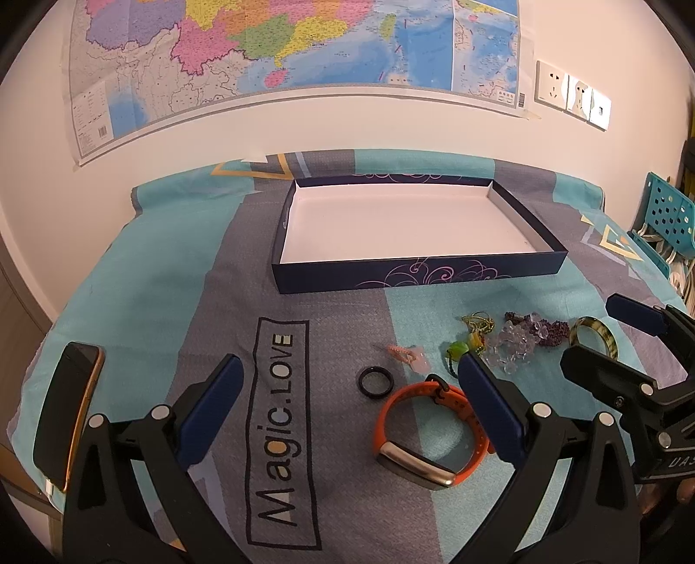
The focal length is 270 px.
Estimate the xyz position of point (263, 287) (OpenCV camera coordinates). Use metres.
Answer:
(-0.075, 0.007, 0.225)

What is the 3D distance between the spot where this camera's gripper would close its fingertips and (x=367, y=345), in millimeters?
56

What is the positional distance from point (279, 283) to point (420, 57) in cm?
39.3

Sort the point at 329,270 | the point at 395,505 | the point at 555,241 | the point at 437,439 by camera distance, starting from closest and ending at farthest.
the point at 395,505 < the point at 437,439 < the point at 329,270 < the point at 555,241

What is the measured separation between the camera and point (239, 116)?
0.346 m

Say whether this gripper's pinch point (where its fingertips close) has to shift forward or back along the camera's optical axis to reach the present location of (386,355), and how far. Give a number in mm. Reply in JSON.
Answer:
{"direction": "forward", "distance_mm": 47}

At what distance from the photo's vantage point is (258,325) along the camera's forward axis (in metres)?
0.195

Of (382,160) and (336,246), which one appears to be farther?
(382,160)

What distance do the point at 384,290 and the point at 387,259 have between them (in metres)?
0.031

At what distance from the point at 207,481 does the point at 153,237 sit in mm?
332

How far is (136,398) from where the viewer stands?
5.39 inches

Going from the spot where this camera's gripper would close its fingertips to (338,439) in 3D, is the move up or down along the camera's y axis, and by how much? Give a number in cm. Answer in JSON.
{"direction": "down", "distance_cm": 5.7}

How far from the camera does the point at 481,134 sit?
1.242 ft

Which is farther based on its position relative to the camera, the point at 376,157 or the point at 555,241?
the point at 376,157

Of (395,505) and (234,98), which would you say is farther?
(234,98)

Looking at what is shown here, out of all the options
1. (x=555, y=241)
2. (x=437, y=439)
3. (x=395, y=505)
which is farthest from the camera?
(x=555, y=241)

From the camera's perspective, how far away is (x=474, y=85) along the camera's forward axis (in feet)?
1.047

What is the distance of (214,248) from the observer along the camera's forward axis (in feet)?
0.894

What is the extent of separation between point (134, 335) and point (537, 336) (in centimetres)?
34.4

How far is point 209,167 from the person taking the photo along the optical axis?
1.255 ft

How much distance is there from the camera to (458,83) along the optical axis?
12.60 inches

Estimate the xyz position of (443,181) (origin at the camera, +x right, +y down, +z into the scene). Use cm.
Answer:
(13.4, -14.1, 34.9)

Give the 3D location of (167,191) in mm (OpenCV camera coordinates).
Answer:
(-331, -160, 384)

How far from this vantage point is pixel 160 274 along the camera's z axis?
0.794 ft

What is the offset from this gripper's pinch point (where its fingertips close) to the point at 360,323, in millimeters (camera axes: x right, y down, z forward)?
(8, -2, 67)

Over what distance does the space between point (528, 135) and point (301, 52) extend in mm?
425

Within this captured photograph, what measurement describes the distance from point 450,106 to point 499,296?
0.331 meters
